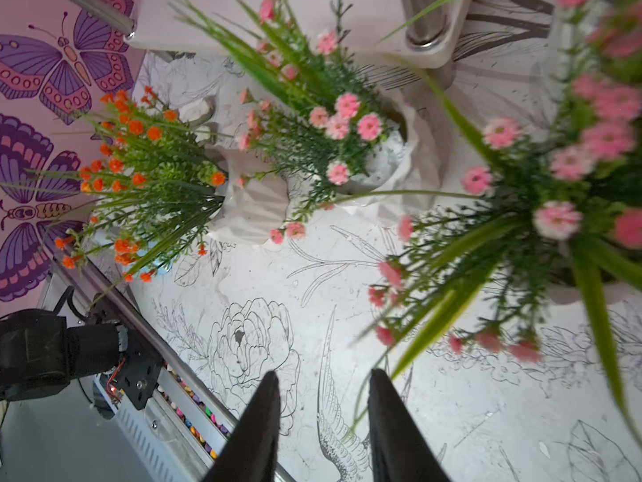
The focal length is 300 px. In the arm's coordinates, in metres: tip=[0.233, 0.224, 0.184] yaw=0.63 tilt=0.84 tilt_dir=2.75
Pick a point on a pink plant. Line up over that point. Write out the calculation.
Pink plant: at (573, 165)
Going straight down, the gripper lands at: (434, 332)
Gap right in the picture ≈ 0.074 m
Gap up in the picture ≈ 0.062 m
Picture right, in the arm's axes = (cos(yaw), sin(yaw)) = (cos(0.63), sin(0.63)) = (0.808, 0.589)
Picture up, in the arm's axes = (-sin(yaw), cos(yaw)) = (-0.589, 0.808)
Move = gap right × picture right + gap up × picture up = 0.074 × (0.808, 0.589) + 0.062 × (-0.589, 0.808) = (0.023, 0.094) m
Target = tip + move = (0.233, 0.224) + (0.023, 0.094) = (0.256, 0.318) m
Length of the move = √(0.023² + 0.094²) = 0.097 m
Lined up already (within 0.02 m)? 0.097 ≥ 0.02, so no
